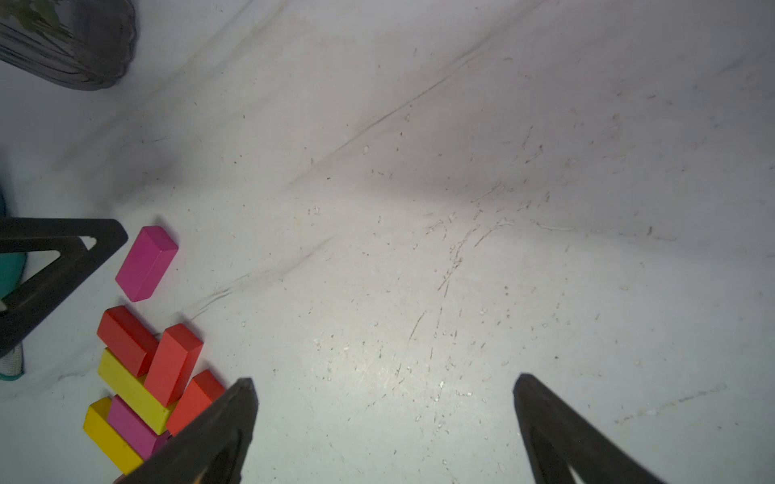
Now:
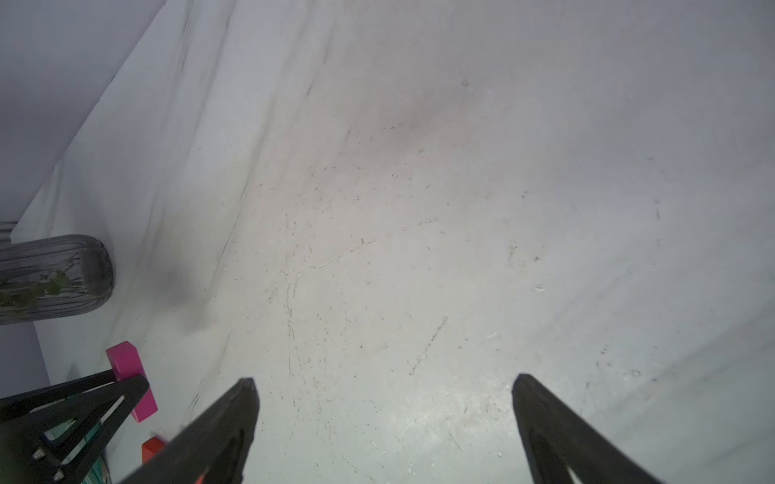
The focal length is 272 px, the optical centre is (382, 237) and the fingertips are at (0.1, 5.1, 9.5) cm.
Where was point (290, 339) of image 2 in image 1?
[438, 295]
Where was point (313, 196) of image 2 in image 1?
[600, 126]
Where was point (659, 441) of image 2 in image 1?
out of view
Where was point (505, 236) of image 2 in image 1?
out of view
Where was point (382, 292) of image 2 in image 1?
[639, 310]
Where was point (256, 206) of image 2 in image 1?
[480, 87]
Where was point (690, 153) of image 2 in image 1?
out of view
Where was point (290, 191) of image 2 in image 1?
[560, 97]
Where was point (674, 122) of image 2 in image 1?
out of view
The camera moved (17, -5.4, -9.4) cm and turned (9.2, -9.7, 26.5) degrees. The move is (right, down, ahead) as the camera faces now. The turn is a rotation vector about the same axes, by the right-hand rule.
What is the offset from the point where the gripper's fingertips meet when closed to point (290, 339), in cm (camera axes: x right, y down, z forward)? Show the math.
In image 1: (438, 295)
Lens distortion: small
With the camera's turn undone = (438, 295) rotated by (-9.2, 9.7, -26.5) degrees = (523, 300)
Shift in x = 523 − 290 = 233 px
Pixels from centre = 523 − 382 = 141 px
Depth = (focal length × move right − pixels from centre × move ahead) ÷ shift = (272 × 17 − 141 × (-9.4)) ÷ 233 = (4624 − (-1325.4)) ÷ 233 = 5949.4 ÷ 233 = 25.5 cm
Right of the camera ≈ -8.6 cm
Down from the camera ≈ 8.9 cm
Offset = (right, down, depth) − fingertips = (-8.6, 8.9, 25.5) − (0.1, 5.1, 9.5) = (-8.7, 3.8, 16.0) cm
Is that point where the fingertips would close? no
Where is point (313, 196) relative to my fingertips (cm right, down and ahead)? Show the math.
In image 1: (600, 126)
Lens distortion: small
With the camera's turn undone = (600, 126) rotated by (-9.2, 9.7, -26.5) degrees = (591, 63)
Shift in x = 591 − 313 = 278 px
Pixels from centre = 591 − 382 = 209 px
Depth = (focal length × move right − pixels from centre × move ahead) ÷ shift = (272 × 17 − 209 × (-9.4)) ÷ 278 = (4624 − (-1964.6)) ÷ 278 = 6588.6 ÷ 278 = 23.7 cm
Right of the camera ≈ -6.0 cm
Down from the camera ≈ -3.3 cm
Offset = (right, down, depth) − fingertips = (-6.0, -3.3, 23.7) − (0.1, 5.1, 9.5) = (-6.1, -8.4, 14.2) cm
Is that point where the fingertips would close? no
